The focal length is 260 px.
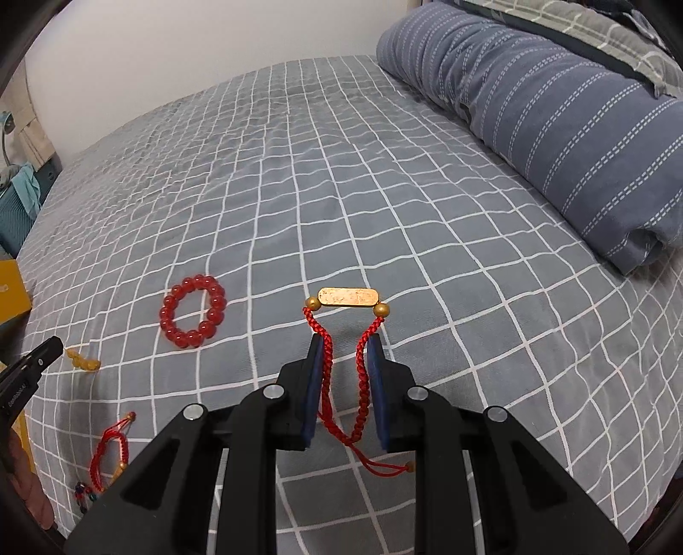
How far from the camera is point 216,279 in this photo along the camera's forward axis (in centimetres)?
22.7

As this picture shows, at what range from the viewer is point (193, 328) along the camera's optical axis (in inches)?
7.69

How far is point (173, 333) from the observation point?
0.187m

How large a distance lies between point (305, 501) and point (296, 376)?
11.0 cm

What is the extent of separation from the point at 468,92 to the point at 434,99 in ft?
0.561

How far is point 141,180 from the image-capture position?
0.403 metres

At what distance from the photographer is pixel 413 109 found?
483 mm

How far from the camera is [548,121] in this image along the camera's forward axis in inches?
7.60

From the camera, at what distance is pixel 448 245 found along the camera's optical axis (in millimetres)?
228

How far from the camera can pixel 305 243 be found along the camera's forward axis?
24.7cm

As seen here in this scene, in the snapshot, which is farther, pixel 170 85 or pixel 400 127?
pixel 170 85

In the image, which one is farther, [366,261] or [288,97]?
[288,97]

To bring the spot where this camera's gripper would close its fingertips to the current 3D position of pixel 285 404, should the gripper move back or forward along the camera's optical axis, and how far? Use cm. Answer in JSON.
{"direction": "back", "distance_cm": 6.0}

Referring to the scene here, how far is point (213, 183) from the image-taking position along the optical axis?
0.348m

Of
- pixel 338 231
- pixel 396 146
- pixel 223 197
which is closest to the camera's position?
pixel 338 231

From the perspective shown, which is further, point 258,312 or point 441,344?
point 258,312

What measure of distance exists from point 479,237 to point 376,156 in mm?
199

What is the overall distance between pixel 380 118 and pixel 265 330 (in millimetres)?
460

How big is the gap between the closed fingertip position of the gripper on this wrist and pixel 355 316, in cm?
6.4

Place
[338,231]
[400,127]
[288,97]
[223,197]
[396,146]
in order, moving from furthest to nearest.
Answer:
[288,97]
[400,127]
[396,146]
[223,197]
[338,231]

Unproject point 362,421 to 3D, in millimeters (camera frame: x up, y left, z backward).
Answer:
(-69, -6, -112)

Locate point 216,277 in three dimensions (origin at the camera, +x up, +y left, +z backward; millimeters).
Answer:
(1, 126, -229)

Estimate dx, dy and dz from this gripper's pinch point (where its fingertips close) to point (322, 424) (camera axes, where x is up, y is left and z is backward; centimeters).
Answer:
(-5.7, 1.8, -2.0)

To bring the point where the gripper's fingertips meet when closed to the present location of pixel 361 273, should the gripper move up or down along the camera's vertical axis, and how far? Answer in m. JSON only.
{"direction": "up", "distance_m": 0.040}

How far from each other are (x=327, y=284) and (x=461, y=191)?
203 mm

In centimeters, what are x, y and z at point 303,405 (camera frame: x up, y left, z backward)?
(-3.8, 1.3, -7.1)

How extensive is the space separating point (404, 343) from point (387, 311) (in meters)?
0.062
